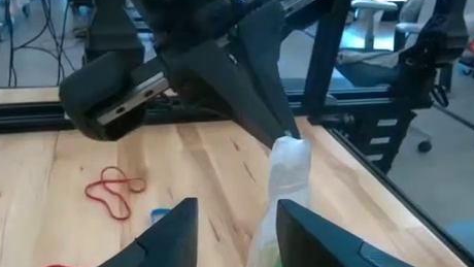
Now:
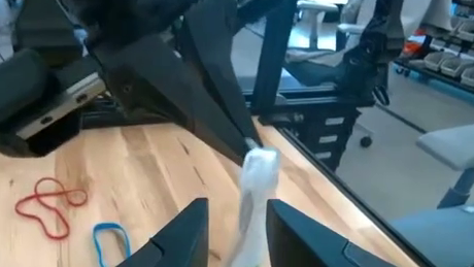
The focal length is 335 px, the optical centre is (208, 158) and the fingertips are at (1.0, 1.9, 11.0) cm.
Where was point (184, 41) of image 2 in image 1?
[238, 46]
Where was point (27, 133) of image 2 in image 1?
[105, 120]
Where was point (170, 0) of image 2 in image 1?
[227, 12]
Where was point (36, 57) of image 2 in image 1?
[117, 58]
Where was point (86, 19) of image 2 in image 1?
[156, 27]
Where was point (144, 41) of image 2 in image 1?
[203, 46]
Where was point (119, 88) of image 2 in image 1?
[179, 85]
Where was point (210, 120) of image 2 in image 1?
[256, 114]
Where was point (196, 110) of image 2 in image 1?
[244, 106]
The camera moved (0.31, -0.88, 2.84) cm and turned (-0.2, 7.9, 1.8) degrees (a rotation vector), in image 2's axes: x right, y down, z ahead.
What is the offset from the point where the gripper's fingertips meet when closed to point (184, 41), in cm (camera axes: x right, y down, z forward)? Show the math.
In image 1: (238, 46)
Lens distortion: small
Corrected for the turn = (238, 46) rotated by (0.2, -7.9, -1.8) degrees = (188, 45)
Parallax in x = 188 - 184 = 4 px, too small to triangulate
Depth ≈ 16.3 cm
Right of the camera = (x - centre x) × depth / focal length = (184 - 208) × 16.3 / 335 = -1.2 cm
Down from the camera = (y - centre y) × depth / focal length = (41 - 158) × 16.3 / 335 = -5.7 cm
From the fingertips = (right, down, depth) - fingertips = (-1.2, -5.7, 16.3) - (1.0, 1.9, 11.0) = (-2.2, -7.6, 5.3) cm
Between the fingers? no
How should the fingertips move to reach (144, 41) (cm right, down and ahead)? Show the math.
In image 1: (203, 46)
Lens distortion: small
Corrected for the turn = (203, 46) rotated by (0.2, -7.9, -1.8) degrees = (153, 44)
Parallax in x = 153 - 144 = 9 px, too small to triangulate
Depth ≈ 14.8 cm
Right of the camera = (x - centre x) × depth / focal length = (144 - 208) × 14.8 / 335 = -2.8 cm
Down from the camera = (y - centre y) × depth / focal length = (41 - 158) × 14.8 / 335 = -5.2 cm
From the fingertips = (right, down, depth) - fingertips = (-2.8, -5.2, 14.8) - (1.0, 1.9, 11.0) = (-3.8, -7.1, 3.8) cm
Between the fingers? no
